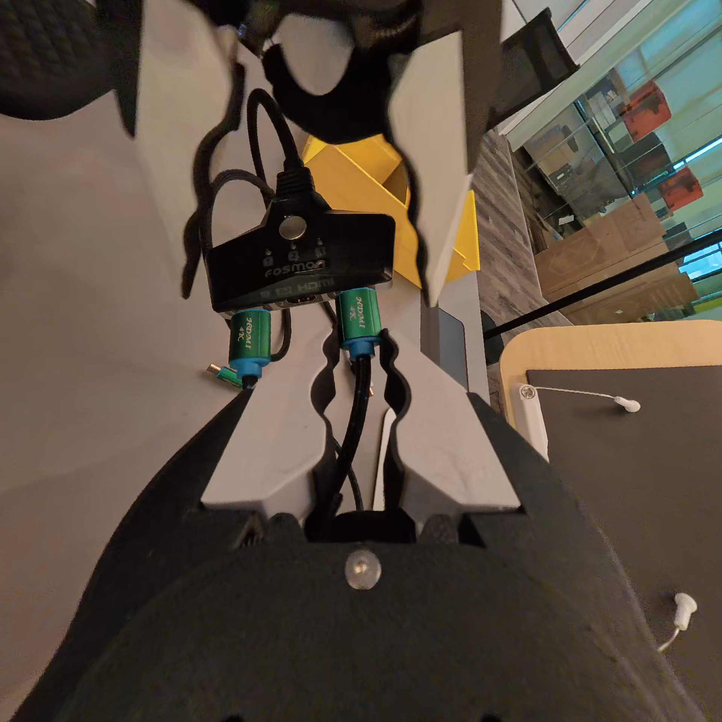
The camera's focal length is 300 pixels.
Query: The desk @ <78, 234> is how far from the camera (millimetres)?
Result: Around 257 mm.
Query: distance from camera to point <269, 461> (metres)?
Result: Around 0.072 m.
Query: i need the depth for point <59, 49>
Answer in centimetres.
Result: Around 28.0 cm.
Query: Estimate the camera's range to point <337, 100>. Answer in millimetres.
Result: Around 119 mm.
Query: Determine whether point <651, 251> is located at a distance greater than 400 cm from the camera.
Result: No.
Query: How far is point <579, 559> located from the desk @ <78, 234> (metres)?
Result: Around 0.373 m.
